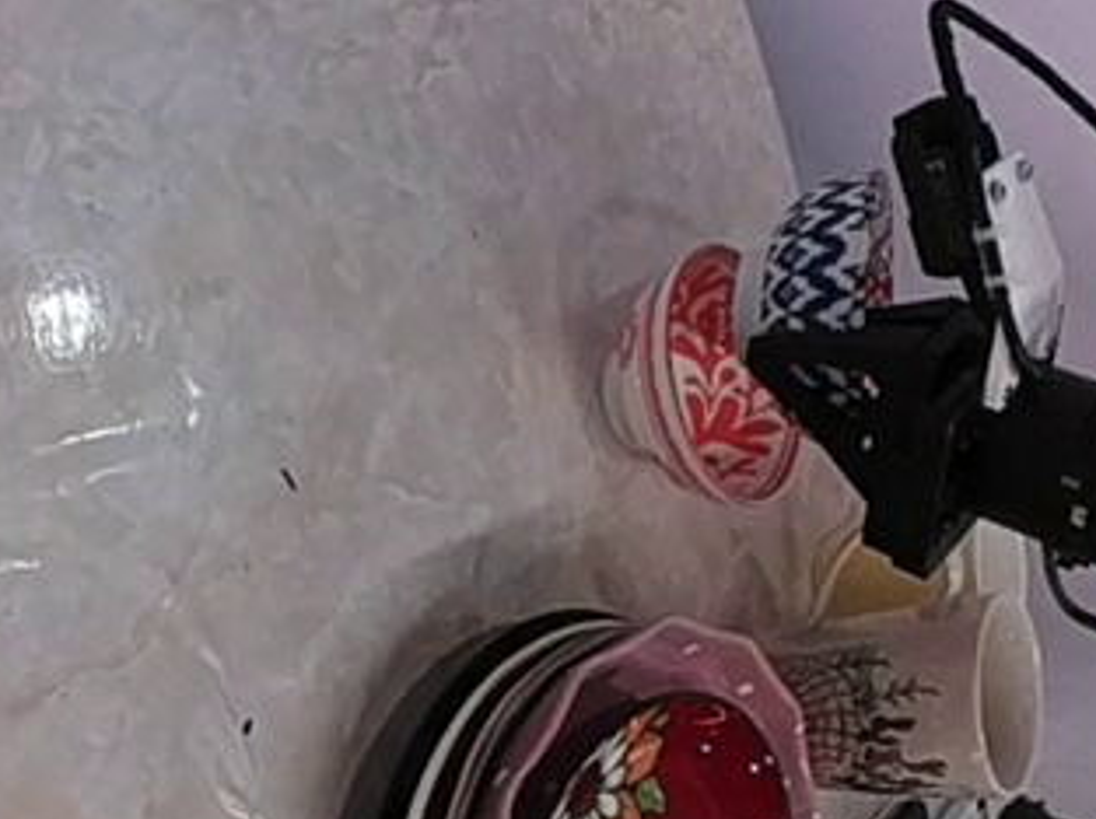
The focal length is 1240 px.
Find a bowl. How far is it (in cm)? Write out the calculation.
Location: (684, 404)
Endpoints: (652, 282), (730, 503)
Apparent span = √((730 - 652)² + (503 - 282)²) = 234 px
Physical span ≈ 9.9 cm
Depth = focal length × physical span / apparent span = 1240 × 9.9 / 234 = 52.5 cm
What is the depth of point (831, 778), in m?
0.514
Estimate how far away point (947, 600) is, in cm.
49.9
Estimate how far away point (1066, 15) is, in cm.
66.9
